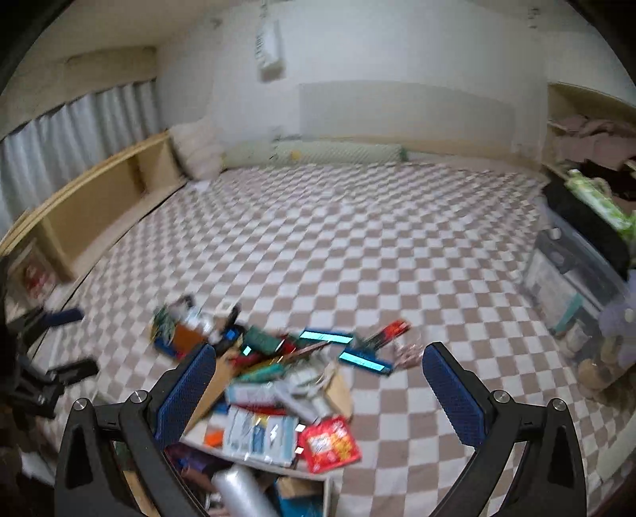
the red packet near (330,442) z distance from camera ... 9.8 inches
pixel (432,448)/pixel (512,208) farther from lens ... Pixel (512,208)
depth reading for pixel (449,148) ... 40.6 inches
dist pixel (128,172) to the red packet near (330,442) ... 53.9 inches
